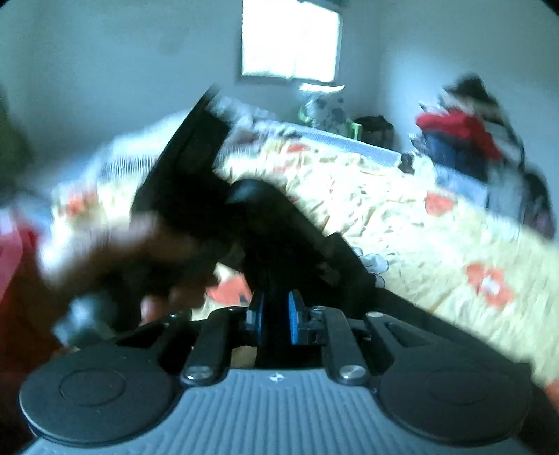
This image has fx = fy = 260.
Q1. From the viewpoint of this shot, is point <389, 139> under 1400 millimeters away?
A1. No.

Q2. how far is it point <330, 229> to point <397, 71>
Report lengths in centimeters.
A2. Approximately 283.4 centimeters.

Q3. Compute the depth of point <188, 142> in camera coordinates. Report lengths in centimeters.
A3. Approximately 15.0 centimeters.

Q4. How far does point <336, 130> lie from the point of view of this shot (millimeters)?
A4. Approximately 2243 millimeters.

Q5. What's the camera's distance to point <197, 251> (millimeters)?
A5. Approximately 162 millimeters.

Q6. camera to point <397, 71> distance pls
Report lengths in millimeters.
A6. Approximately 2248 millimeters.

